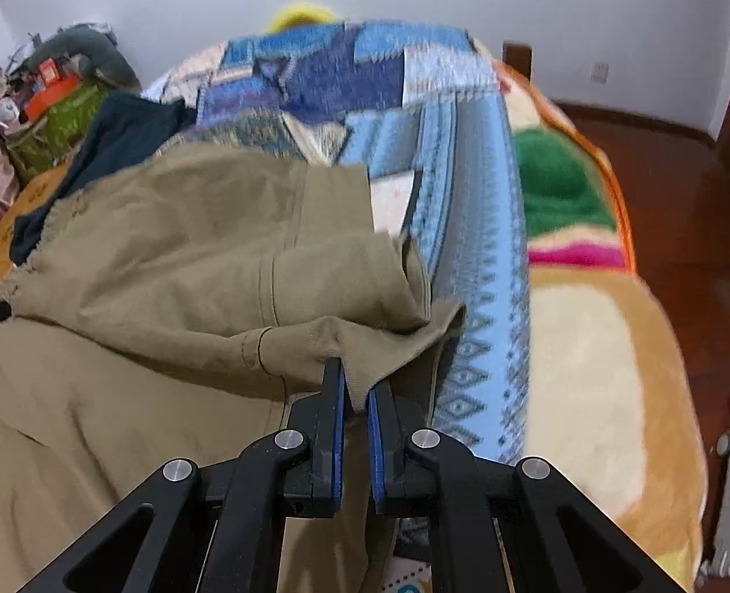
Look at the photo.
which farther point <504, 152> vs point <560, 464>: Point <504, 152>
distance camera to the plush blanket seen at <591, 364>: 13.4 cm
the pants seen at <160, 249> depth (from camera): 19.8 cm
